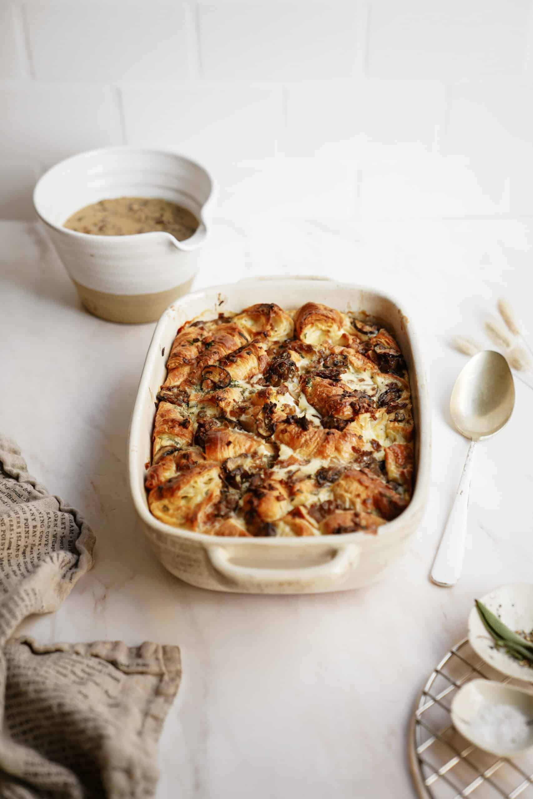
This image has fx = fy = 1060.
1. If you stretched a string from the silver spoon located at [474, 424] straight to the ceramic baking dish located at [276, 551], how long would it be?
[A] 53.0 cm
[B] 8.2 cm
[C] 15.3 cm
[D] 28.4 cm
[D] 28.4 cm
2. If you stretched a string from point [452, 410] straight to point [38, 106], how long would it be?
[A] 107.4 cm
[B] 206.6 cm
[C] 29.0 cm
[D] 55.9 cm
[D] 55.9 cm
3. If you stretched a string from point [444, 89] straight to point [392, 4], how long would it be?
[A] 24.4 cm
[B] 11.2 cm
[C] 5.1 cm
[D] 2.4 cm
[B] 11.2 cm
4. What depth does the camera see the silver spoon at?
[A] 51.2 cm
[B] 92.2 cm
[B] 92.2 cm
5. Please tell me the depth of the ceramic baking dish located at [276, 551] as seen from the camera.
[A] 151.0 cm
[B] 71.2 cm
[B] 71.2 cm
